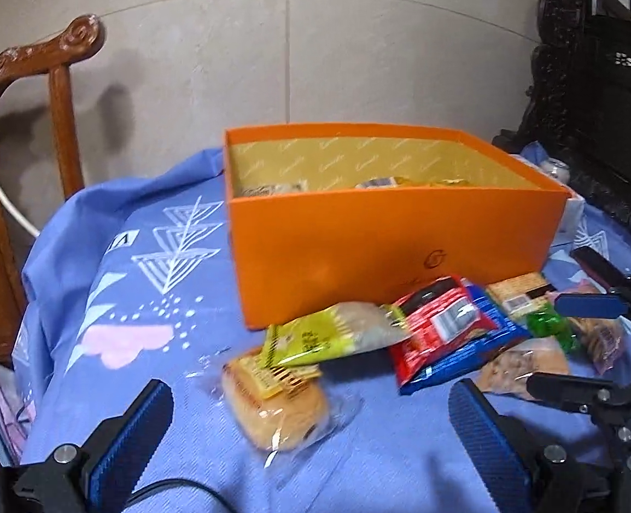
Q: Where along the depth axis is the yellow-green pack at (332,337), counting from the camera? Reply in plain English.
A: As far as I can tell, the yellow-green pack at (332,337) is 20.0 centimeters from the camera.
Q: Quick one: the red pack at (442,323) nearer the lens than the orange box at (392,246)? (Y/N)
A: Y.
Q: Range to the blue cloth at (185,323)? Reply in plain English.
A: The scene depth at the blue cloth at (185,323) is 27.2 centimeters.
Q: If you stretched a string from the red pack at (442,323) straight to the blue cloth at (185,323), how long would it be? Reply in plain English.
A: The blue cloth at (185,323) lies at a distance from the red pack at (442,323) of about 20.7 centimeters.
Q: How far away from the viewer does the point at (104,387) sit? Reply in plain English.
A: The distance between the lens and the point at (104,387) is 20.9 centimeters.
Q: How much greater is the camera distance to the blue pack at (469,353) than to the bread bun at (275,402)? Reply in plain English.
A: The distance from the camera to the blue pack at (469,353) exceeds that to the bread bun at (275,402) by 4.3 centimeters.
Q: What's the spatial distance between the bread bun at (275,402) and the orange box at (392,246)? Reply in plain English.
A: The distance separating the bread bun at (275,402) and the orange box at (392,246) is roughly 14.1 centimeters.
Q: whats closer to the camera the point at (151,443) or the point at (205,67)
Reply in plain English.
A: Between the point at (151,443) and the point at (205,67), the one closer to the camera is the point at (151,443).
